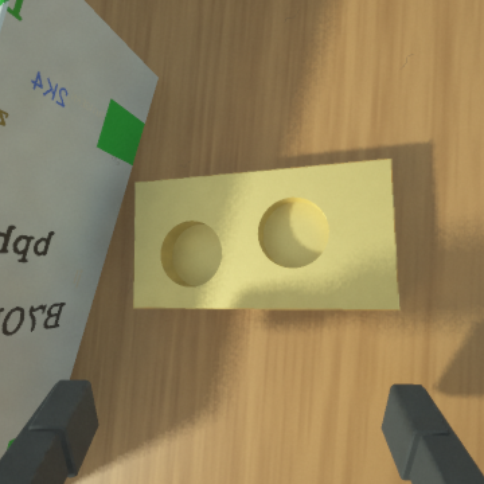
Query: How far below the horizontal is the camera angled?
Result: 73 degrees
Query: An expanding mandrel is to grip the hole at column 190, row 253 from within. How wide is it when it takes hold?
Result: 1.0 inches
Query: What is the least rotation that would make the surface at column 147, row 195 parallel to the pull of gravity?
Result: 90 degrees
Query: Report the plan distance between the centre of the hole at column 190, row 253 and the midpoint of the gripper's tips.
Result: 2.2 inches
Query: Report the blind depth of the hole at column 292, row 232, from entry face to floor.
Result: 0.3 inches
